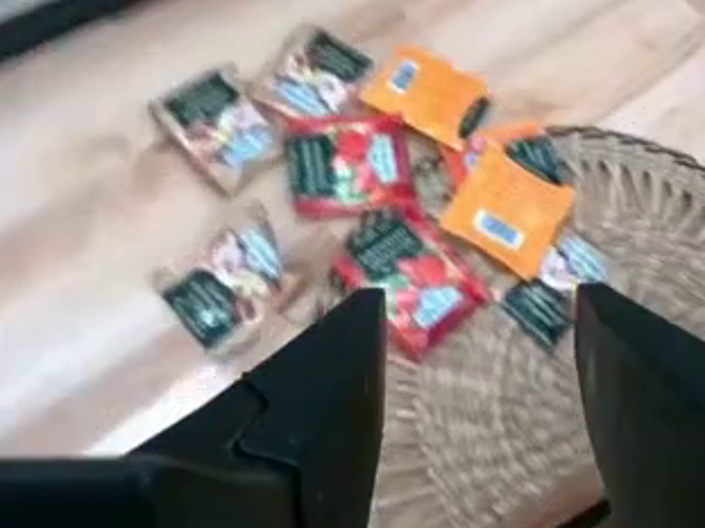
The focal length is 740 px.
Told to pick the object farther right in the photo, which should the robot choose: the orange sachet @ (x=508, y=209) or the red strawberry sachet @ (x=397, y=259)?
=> the orange sachet
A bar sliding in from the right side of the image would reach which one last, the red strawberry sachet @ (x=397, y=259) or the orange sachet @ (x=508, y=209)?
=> the red strawberry sachet
